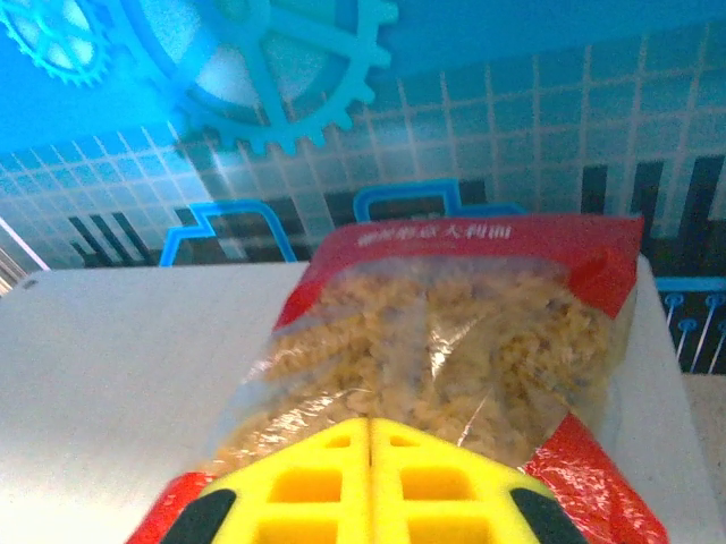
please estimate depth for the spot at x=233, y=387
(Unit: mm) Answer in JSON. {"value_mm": 241}
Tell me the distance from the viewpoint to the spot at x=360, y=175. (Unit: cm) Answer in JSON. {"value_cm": 46.7}
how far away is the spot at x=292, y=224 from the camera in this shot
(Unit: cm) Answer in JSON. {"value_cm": 53.9}
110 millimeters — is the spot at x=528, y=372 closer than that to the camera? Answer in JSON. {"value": false}
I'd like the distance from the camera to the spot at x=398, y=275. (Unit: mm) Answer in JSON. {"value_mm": 196}
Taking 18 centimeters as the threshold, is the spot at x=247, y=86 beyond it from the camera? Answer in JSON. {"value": true}
